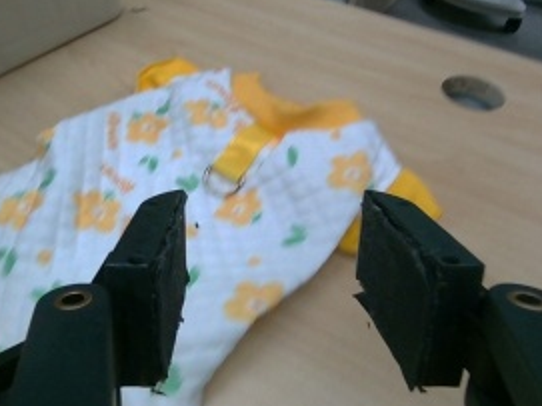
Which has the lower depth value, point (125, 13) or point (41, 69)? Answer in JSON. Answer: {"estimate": "point (41, 69)"}
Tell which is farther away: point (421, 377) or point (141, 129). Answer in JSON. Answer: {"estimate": "point (141, 129)"}
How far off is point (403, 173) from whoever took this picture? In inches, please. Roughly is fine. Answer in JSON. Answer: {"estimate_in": 11}
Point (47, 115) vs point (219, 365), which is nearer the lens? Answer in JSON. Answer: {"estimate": "point (219, 365)"}
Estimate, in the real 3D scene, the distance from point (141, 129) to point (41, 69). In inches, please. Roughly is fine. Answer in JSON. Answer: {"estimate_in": 6}
